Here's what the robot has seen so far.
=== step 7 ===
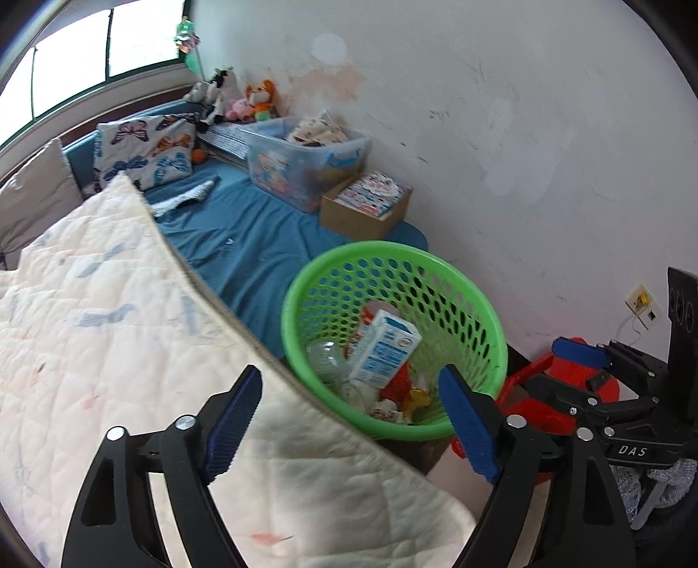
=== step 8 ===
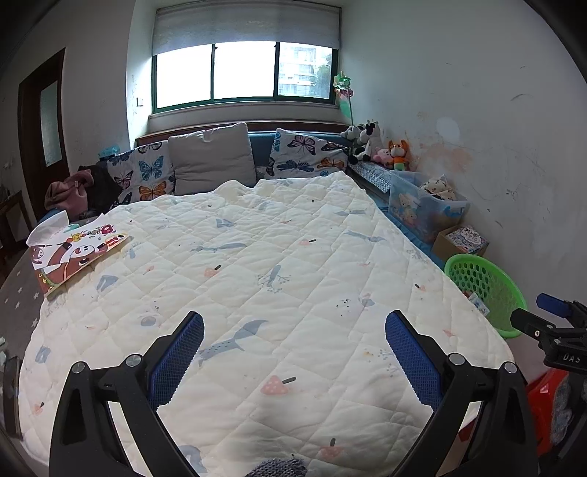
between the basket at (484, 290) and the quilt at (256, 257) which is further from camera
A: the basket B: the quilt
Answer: A
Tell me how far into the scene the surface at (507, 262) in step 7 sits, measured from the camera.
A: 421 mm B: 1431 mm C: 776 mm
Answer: C
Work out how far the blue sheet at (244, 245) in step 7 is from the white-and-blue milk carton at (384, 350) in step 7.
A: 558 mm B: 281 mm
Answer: A
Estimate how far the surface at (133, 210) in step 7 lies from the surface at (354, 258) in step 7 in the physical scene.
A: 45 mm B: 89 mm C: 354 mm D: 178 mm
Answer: C
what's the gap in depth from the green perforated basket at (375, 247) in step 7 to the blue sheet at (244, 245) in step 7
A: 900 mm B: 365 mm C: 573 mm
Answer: B
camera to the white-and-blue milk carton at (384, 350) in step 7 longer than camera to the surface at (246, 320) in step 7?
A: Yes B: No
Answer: B
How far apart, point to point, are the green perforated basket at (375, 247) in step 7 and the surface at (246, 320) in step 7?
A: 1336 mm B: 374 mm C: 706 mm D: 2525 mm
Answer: B
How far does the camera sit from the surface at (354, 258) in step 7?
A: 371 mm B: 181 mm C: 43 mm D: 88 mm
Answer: A
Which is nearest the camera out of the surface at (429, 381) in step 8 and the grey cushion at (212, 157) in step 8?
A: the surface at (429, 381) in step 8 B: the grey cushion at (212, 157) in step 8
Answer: A
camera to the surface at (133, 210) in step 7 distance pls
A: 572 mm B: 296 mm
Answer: B
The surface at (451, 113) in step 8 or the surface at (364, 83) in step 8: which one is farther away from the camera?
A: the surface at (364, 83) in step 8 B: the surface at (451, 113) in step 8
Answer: A
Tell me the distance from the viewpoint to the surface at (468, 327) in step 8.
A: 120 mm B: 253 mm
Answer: B
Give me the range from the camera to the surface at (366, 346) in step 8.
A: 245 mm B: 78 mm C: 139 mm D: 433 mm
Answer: A
